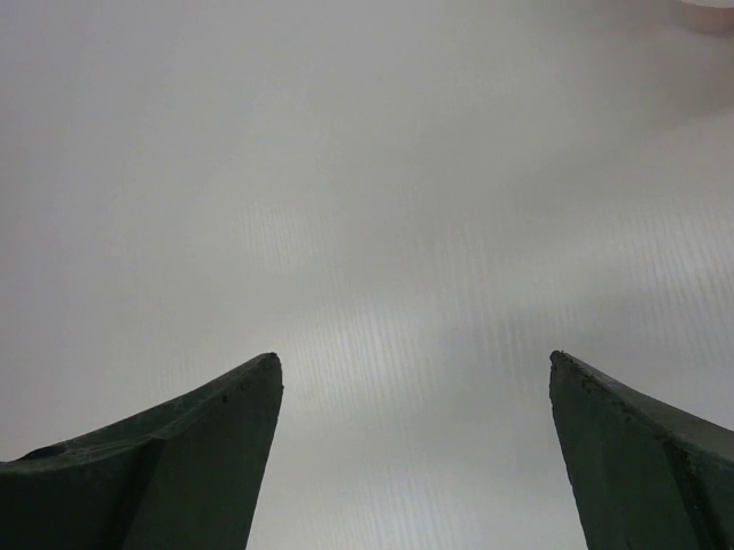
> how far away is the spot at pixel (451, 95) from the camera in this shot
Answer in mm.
268
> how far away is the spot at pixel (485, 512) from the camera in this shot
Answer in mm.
248
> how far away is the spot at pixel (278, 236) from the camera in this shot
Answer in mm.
313
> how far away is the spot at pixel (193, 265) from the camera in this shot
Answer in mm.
341
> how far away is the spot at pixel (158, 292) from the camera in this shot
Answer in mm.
353
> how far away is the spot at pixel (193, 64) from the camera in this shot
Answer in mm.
350
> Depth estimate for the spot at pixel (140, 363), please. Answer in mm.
357
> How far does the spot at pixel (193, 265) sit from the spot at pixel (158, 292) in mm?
34
